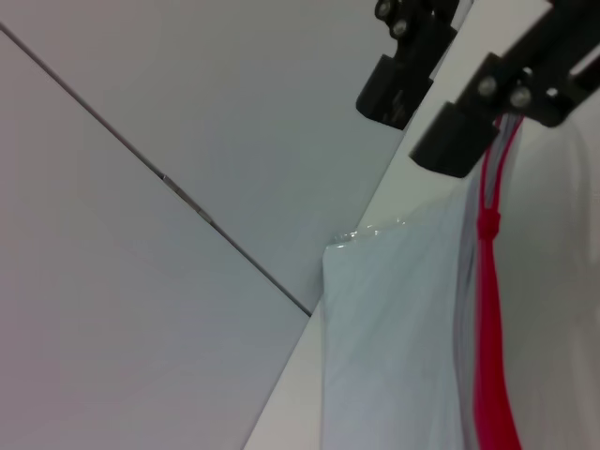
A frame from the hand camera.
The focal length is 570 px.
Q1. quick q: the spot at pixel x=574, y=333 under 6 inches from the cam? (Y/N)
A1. N

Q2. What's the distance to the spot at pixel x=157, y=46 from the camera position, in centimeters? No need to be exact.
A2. 37 centimeters

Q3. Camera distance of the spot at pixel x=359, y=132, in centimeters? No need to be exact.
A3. 50 centimeters

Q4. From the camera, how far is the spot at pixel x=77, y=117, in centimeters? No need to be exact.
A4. 33 centimeters

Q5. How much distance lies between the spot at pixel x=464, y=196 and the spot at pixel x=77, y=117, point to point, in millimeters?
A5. 274 millimeters

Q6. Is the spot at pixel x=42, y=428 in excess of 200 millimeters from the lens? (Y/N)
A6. Y

